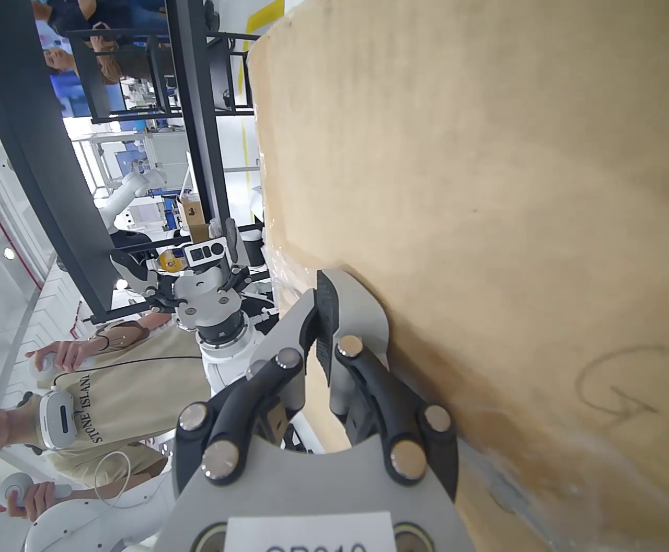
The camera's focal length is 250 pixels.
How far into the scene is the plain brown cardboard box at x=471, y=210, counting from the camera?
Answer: 6.0 cm
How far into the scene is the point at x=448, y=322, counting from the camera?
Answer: 7.6 cm
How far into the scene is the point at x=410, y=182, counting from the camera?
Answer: 7.1 cm
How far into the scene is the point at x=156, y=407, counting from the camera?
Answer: 83.7 cm
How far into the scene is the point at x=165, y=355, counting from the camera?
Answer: 83.8 cm
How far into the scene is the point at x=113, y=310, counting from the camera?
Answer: 60.0 cm
